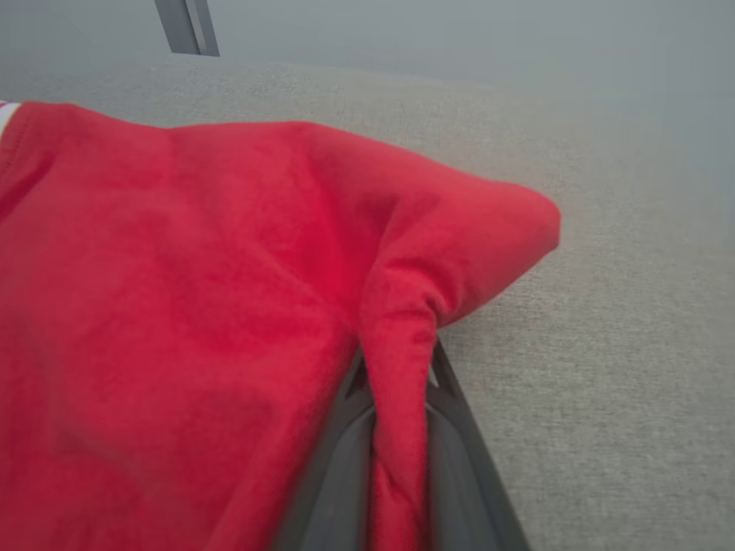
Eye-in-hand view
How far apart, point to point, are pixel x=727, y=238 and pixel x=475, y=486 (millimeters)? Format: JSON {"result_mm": 239}
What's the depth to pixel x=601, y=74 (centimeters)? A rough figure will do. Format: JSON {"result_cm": 52}
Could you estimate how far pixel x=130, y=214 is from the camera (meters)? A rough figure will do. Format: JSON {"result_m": 0.13}
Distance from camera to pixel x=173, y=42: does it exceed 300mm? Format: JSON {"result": true}
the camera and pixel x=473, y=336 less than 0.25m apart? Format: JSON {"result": true}
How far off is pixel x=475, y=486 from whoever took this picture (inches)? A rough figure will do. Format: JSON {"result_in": 2}
